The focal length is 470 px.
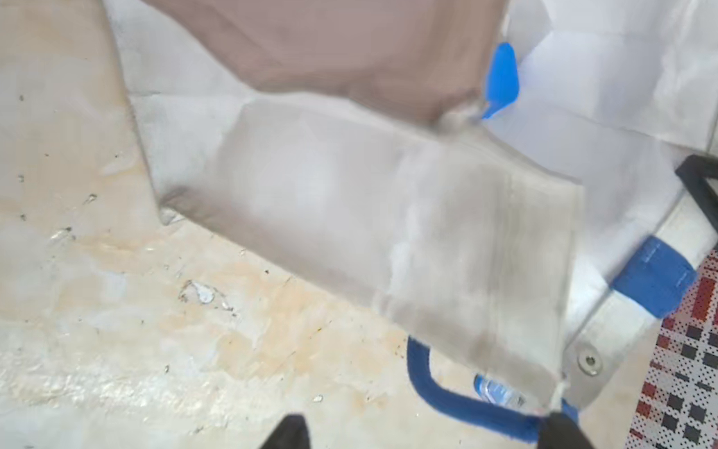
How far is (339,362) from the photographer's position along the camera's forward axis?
1.316 ft

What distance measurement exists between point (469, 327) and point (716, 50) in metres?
0.233

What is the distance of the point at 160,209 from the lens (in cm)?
30.3

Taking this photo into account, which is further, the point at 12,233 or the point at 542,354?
the point at 12,233

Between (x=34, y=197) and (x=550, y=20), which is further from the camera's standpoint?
(x=550, y=20)

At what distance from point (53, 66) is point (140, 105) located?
0.141 ft

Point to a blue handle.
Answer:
(464,409)

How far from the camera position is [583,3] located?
1.033 feet

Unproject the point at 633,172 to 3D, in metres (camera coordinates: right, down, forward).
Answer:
(0.188, -0.033, 0.295)

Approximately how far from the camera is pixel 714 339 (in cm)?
72.0

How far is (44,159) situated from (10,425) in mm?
138

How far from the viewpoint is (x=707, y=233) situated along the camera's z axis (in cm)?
26.6

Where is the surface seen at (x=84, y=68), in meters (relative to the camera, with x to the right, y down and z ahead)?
(-0.147, -0.081, 0.269)

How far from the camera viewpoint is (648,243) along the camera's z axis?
282 mm

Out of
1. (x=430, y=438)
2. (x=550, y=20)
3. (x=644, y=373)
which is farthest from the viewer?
(x=644, y=373)

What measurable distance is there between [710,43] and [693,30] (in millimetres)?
13

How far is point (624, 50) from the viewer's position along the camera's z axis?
0.300 metres

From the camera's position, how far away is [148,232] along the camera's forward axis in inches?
12.04
